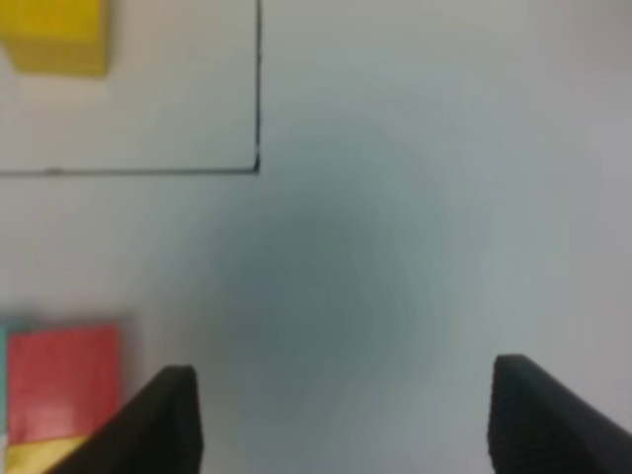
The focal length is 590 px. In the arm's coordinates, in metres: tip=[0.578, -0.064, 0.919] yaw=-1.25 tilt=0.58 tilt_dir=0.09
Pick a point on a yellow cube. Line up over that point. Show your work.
Yellow cube: pixel (53, 37)
Spot straight below the gripper: (276, 365)
Gap right in the image ≈ -0.089 m
Gap up in the image ≈ 0.125 m
Image right, in the arm's axes = (cos(yaw), sin(yaw)) = (cos(-1.25), sin(-1.25)) = (0.315, -0.949)
Image up, in the arm's axes = (-sin(yaw), cos(yaw)) = (0.949, 0.315)
Move = gap right * image right + gap up * image up = -0.089 * (0.315, -0.949) + 0.125 * (0.949, 0.315) = (0.091, 0.124) m
Target = tip + move = (0.578, -0.064) + (0.091, 0.124) = (0.669, 0.060) m
Length of the move = sqrt(0.091^2 + 0.124^2) = 0.154 m
Lined up to begin with (within 0.02 m)? 0.154 >= 0.02, so no
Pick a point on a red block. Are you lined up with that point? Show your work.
Red block: pixel (62, 377)
Spot straight below the gripper: (276, 365)
Gap right in the image ≈ -0.081 m
Gap up in the image ≈ -0.002 m
Image right, in the arm's axes = (cos(yaw), sin(yaw)) = (cos(-1.25), sin(-1.25)) = (0.315, -0.949)
Image up, in the arm's axes = (-sin(yaw), cos(yaw)) = (0.949, 0.315)
Move = gap right * image right + gap up * image up = -0.081 * (0.315, -0.949) + (-0.002) * (0.949, 0.315) = (-0.027, 0.076) m
Target = tip + move = (0.578, -0.064) + (-0.027, 0.076) = (0.551, 0.012) m
Length of the move = sqrt((-0.027)^2 + 0.076^2) = 0.081 m
Lined up (within 0.02 m)? 0.081 >= 0.02, so no
